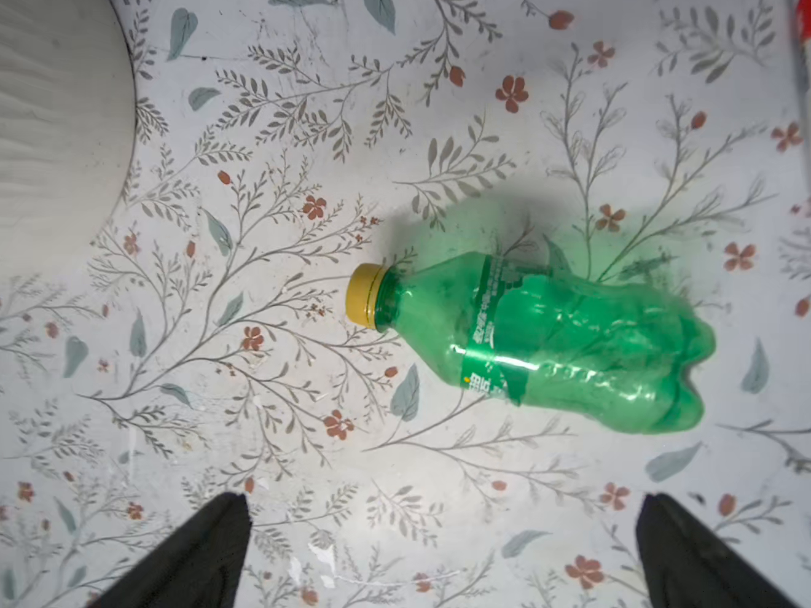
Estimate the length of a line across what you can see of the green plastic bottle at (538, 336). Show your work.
Actual size: about 15.3 cm
Edge pixels: (346, 295), (691, 370)
Apparent size = sqrt((691 - 346)^2 + (370 - 295)^2) = 353 px
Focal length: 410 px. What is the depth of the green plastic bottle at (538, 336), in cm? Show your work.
Distance from the camera = focal length * actual size / apparent size = 410 * 15.3 / 353 = 17.8 cm
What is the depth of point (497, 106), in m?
0.22
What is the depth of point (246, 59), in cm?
24.8
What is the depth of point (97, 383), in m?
0.30
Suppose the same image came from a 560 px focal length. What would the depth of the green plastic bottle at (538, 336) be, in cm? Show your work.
Distance from the camera = focal length * actual size / apparent size = 560 * 15.3 / 353 = 24.3 cm
